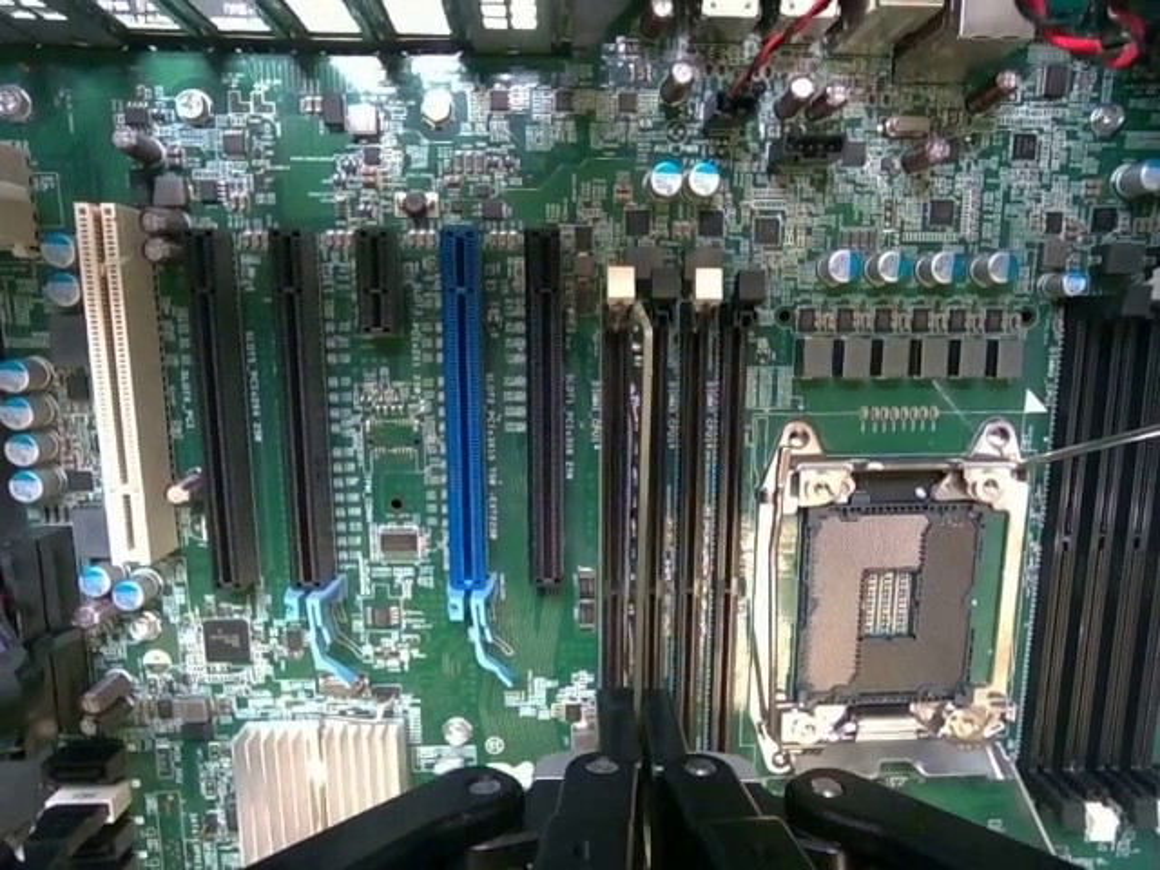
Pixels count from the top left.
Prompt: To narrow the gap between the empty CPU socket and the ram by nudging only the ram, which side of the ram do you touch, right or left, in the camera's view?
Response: left

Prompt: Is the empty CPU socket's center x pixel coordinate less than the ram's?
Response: no

